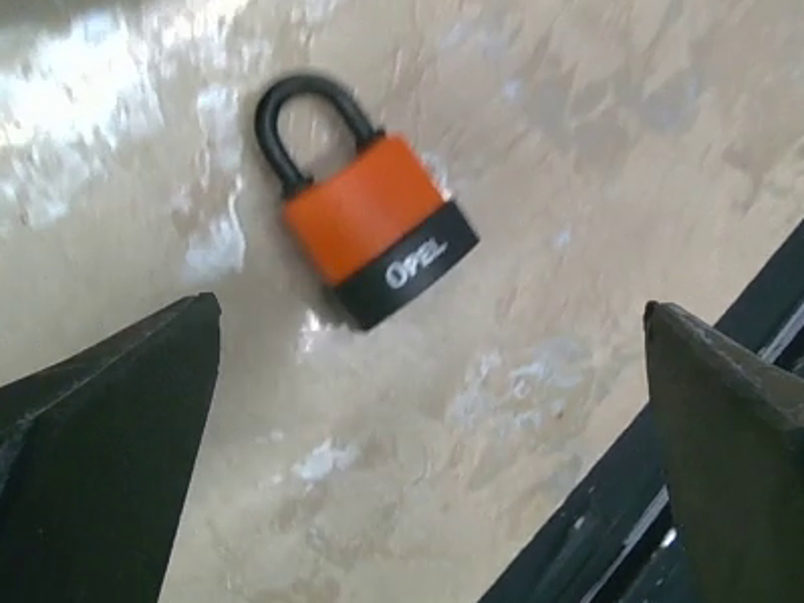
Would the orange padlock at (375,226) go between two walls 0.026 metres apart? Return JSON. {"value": false}
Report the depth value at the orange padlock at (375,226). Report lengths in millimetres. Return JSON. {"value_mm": 220}
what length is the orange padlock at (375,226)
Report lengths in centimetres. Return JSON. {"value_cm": 7}
